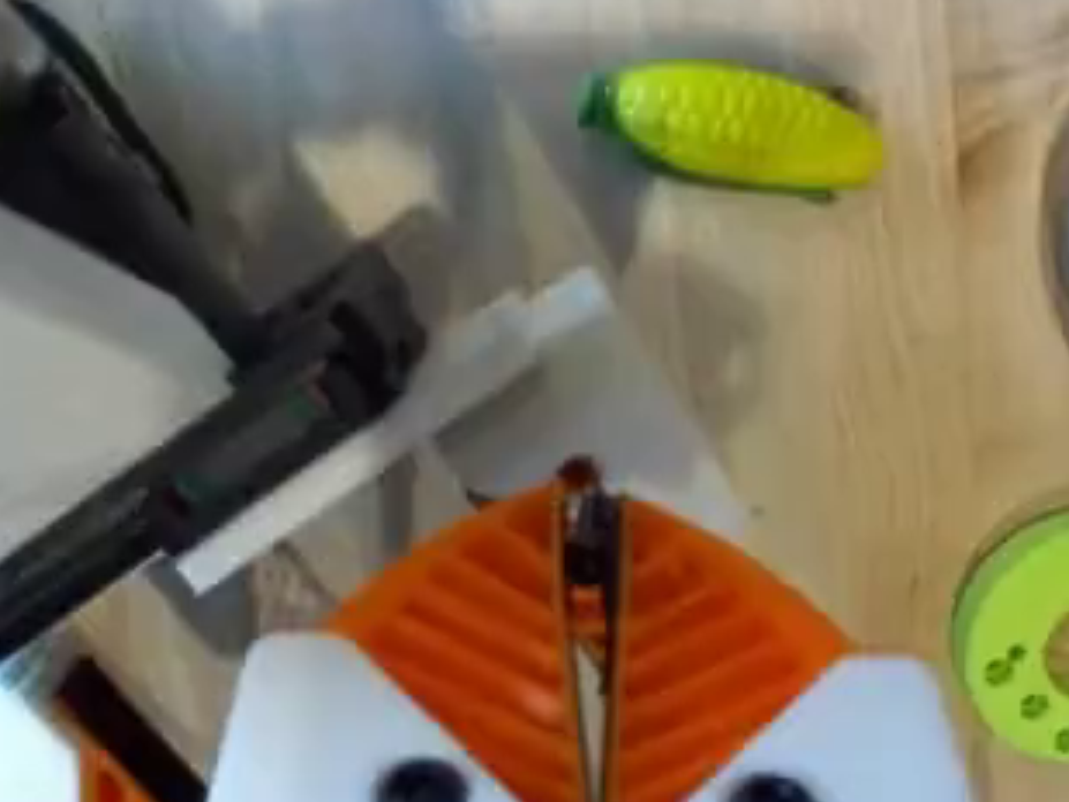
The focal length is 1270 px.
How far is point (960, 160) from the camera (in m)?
0.396
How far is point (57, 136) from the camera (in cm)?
20.4
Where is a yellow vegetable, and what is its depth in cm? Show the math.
Position in the image: (724, 122)
Edge pixels: (586, 95), (882, 154)
Apparent span = sqrt((882 - 586)**2 + (154 - 95)**2) = 302 px
True span ~ 8.8 cm
Distance = focal length * true span / apparent span = 1270 * 8.8 / 302 = 37.0 cm
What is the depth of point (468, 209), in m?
0.392
